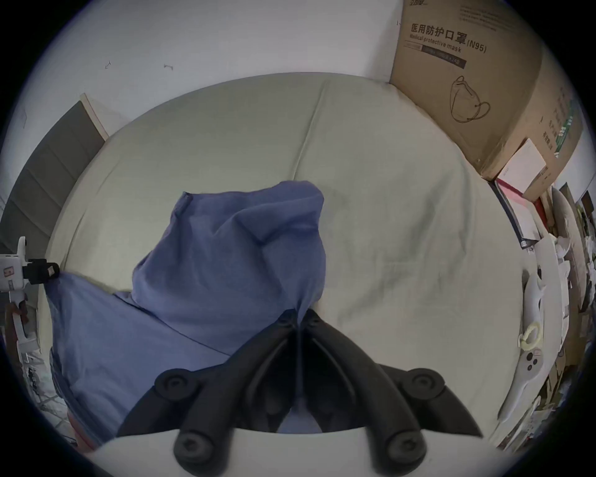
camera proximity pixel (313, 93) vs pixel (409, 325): pixel (409, 325)
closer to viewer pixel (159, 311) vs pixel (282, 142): pixel (159, 311)
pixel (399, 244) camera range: 0.15 m
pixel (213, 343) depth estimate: 0.11 m
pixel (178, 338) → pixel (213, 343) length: 0.03 m
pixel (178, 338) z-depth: 0.11 m
